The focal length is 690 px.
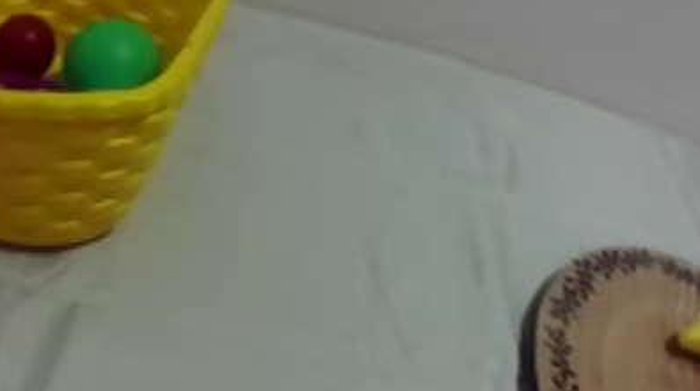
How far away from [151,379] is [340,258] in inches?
5.58

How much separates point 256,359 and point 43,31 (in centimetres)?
25.7

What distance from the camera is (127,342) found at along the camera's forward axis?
1.033 ft

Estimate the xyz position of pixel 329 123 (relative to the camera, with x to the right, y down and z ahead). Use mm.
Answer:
(-15, -53, 510)

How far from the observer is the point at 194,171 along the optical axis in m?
0.431

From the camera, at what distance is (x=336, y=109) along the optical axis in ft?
1.731

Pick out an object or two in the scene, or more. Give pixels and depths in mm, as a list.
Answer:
- basket (25, 159): 283 mm
- small red fruit (18, 45): 398 mm
- green round fruit (111, 57): 382 mm

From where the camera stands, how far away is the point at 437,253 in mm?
428

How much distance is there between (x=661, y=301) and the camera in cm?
44.0

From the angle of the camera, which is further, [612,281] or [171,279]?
[612,281]

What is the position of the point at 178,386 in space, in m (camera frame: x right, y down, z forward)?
(-0.079, 0.089, 0.304)

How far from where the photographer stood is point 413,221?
44.8cm

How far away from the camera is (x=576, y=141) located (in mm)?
587

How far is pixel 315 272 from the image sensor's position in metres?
0.389

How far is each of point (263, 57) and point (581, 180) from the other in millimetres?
280

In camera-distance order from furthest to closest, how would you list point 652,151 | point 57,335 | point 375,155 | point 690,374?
1. point 652,151
2. point 375,155
3. point 690,374
4. point 57,335

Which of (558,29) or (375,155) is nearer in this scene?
(375,155)

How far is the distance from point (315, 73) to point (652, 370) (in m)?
0.347
